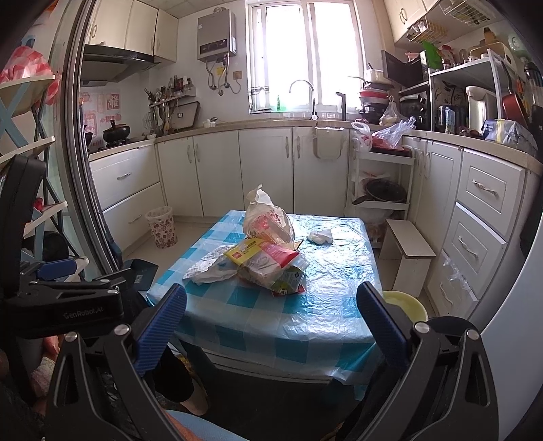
The camera is separated from the white tissue at [321, 236] by 0.579 metres.
Between the patterned waste bin at [162, 226] and the blue checked cloth at [305, 325], the one more in the foreground is the blue checked cloth.
From the camera, the small white stool at [409, 251] is more distant than the knotted plastic bag at [267, 221] by 0.306 metres.
Measured point to point, the white tissue at [321, 236] and the patterned waste bin at [162, 226] are 1.152 metres apart.
